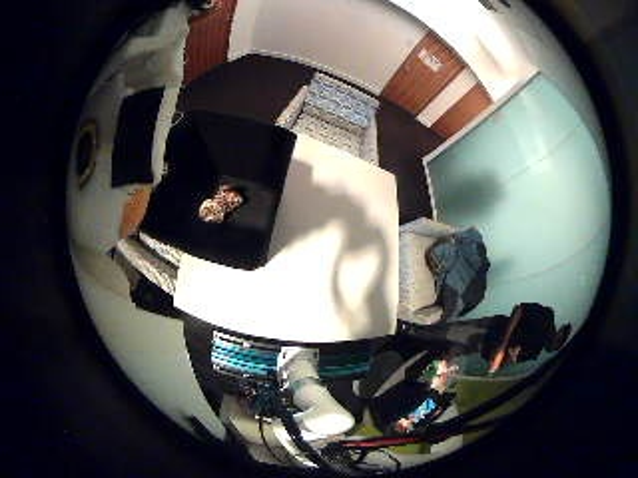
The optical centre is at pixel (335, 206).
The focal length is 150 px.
Let me know the depth of the surface at column 290, row 128. Answer in centimetres. Answer in a sentence. -> The surface at column 290, row 128 is at a depth of 105.0 cm.
How far away does the surface at column 367, row 239 sit from the point where this was shot? Answer in centimetres. Answer in a sentence. -> In camera coordinates, the surface at column 367, row 239 has a depth of 60.1 cm.
Depth order question: does the surface at column 314, row 178 come after the surface at column 453, row 232 going away from the camera? True or false? -> false
Depth estimate for the surface at column 292, row 78, please. Answer in centimetres. Answer in a sentence. -> The surface at column 292, row 78 appears at a camera distance of 219.8 cm.
